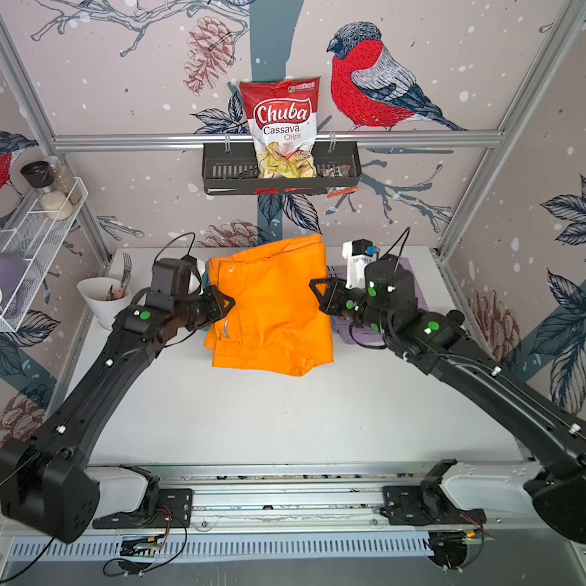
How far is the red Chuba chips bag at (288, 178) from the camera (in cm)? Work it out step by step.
Edges: (261, 179), (315, 178)
True size ~ 13.4 cm
Apparent size = sqrt((315 - 261)**2 + (179 - 178)**2) = 54 px
Focal length ~ 350 px
Depth = focal length * true size / apparent size = 350 * 13.4 / 54 = 86.9 cm
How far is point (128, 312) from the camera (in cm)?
55.6
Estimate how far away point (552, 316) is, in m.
0.822
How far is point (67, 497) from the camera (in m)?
0.392
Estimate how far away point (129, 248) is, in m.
1.264
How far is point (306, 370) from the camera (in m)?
0.752
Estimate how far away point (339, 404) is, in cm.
90.3
